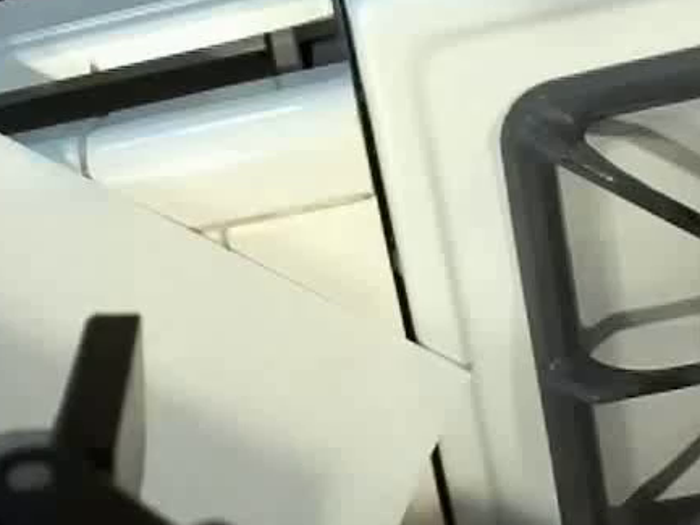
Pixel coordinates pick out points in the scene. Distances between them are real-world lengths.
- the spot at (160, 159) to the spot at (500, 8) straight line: 133 millimeters
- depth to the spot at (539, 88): 430 millimeters
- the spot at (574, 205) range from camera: 454 millimeters
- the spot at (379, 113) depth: 429 millimeters
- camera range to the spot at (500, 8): 418 millimeters
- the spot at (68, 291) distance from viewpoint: 426 millimeters
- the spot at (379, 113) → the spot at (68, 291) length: 130 millimeters
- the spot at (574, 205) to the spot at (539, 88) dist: 51 millimeters
